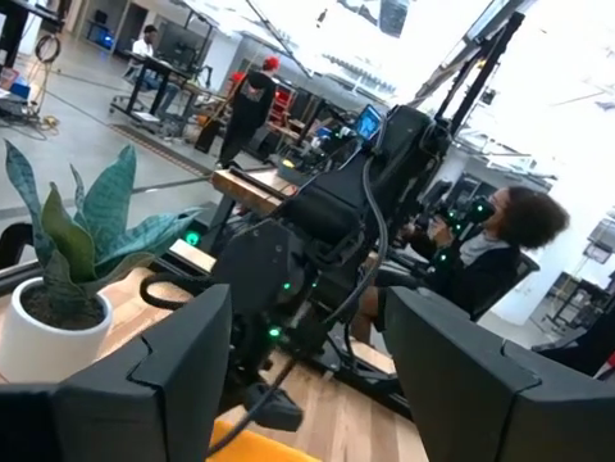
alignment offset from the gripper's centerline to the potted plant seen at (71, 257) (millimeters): 196 to the left, 89 down
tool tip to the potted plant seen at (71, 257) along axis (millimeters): 243
